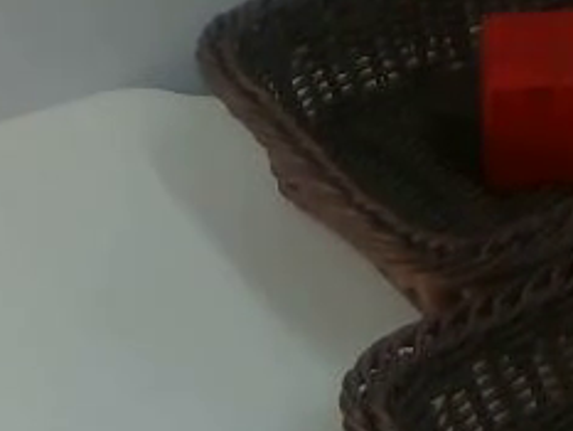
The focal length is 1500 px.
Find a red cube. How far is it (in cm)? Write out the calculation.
Pixel: (549, 94)
Endpoints: (548, 11), (548, 185)
Size in the image = 185 - 11 = 174 px
True size ≈ 6.9 cm
Depth = focal length × true size / size in the image = 1500 × 6.9 / 174 = 59.5 cm
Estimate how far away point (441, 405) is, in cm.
52.3
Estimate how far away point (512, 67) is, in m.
0.592
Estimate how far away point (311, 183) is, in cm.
56.1
